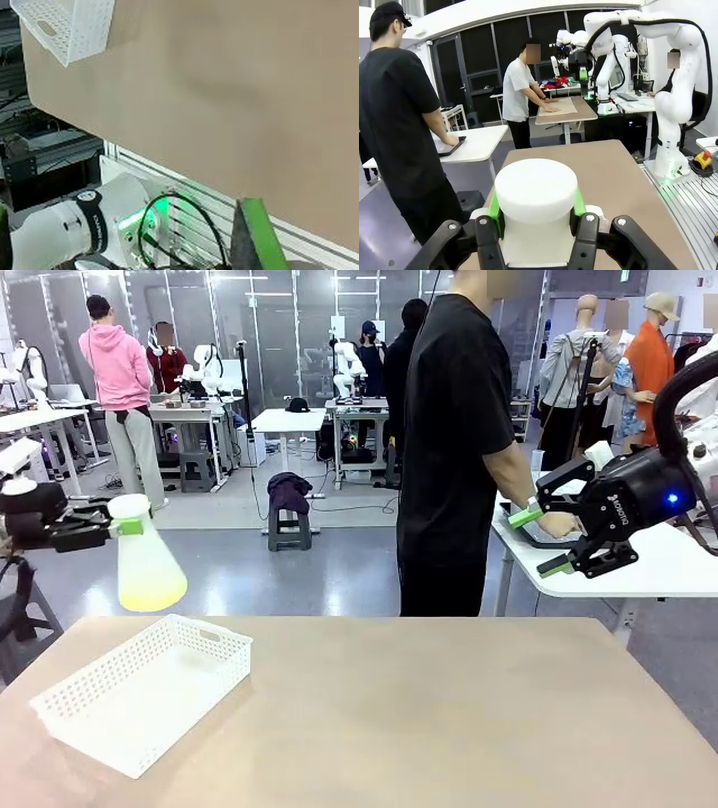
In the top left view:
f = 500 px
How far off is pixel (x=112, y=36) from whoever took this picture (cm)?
73.9 centimetres
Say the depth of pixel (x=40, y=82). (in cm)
97.0 centimetres
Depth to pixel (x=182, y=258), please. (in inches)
38.3 inches
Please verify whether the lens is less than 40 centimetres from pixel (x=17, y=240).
no
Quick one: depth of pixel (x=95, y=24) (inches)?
28.9 inches
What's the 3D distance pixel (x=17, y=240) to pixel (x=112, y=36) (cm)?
39.0 centimetres
